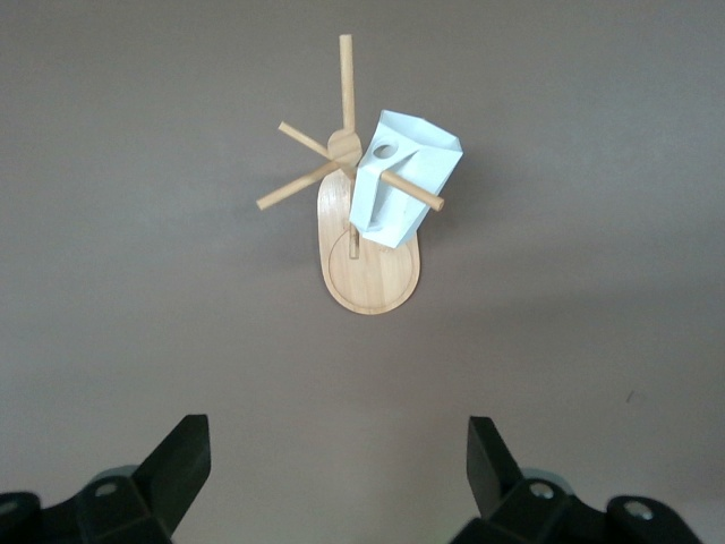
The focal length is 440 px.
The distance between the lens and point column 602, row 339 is 63 cm.
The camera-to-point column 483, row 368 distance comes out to 64 cm.
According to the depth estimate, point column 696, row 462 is 65 cm from the camera.
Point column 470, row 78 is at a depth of 59 cm.
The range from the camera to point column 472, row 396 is 65 cm.
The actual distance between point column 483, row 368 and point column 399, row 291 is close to 17 cm.
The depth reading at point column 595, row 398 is 64 cm.
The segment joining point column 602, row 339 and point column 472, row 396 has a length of 20 cm.
